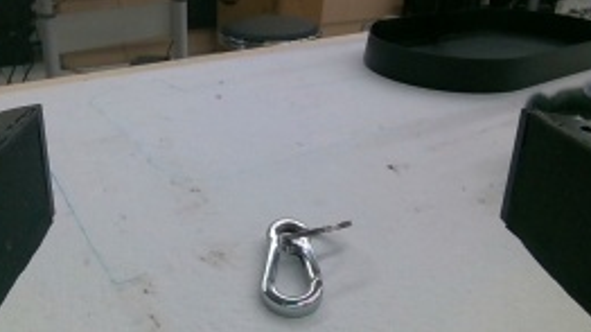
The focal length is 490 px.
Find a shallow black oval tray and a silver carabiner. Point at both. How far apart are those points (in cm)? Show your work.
Shallow black oval tray: at (517, 62), depth ≈ 39.9 cm
Silver carabiner: at (292, 306), depth ≈ 18.1 cm
Gap across the image ≈ 23.9 cm
Depth gap = 39.9 - 18.1 = 21.8 cm
Straight-line distance = √(gap across the image² + depth gap²) = √(23.9² + 21.8²) = 32.3 cm
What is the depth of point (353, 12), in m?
3.226
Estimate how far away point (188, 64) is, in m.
0.500
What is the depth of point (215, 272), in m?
0.202
